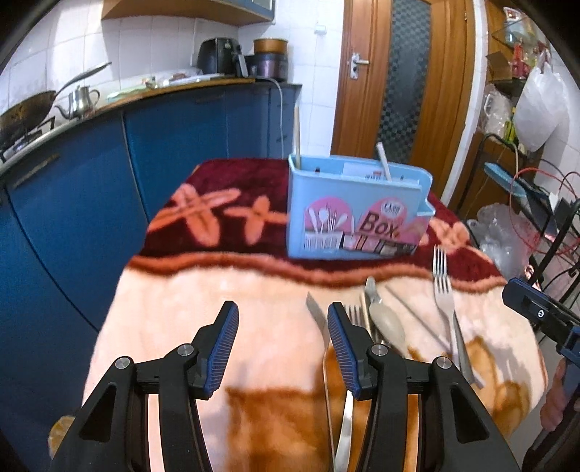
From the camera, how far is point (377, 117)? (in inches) 44.6 inches
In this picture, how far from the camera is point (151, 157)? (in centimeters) 56.7 centimeters
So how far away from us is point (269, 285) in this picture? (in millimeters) 230 millimeters
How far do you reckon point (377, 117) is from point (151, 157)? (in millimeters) 1260 millimeters
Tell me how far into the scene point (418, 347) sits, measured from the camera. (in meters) 0.178 meters
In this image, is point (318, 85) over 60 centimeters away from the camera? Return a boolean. true
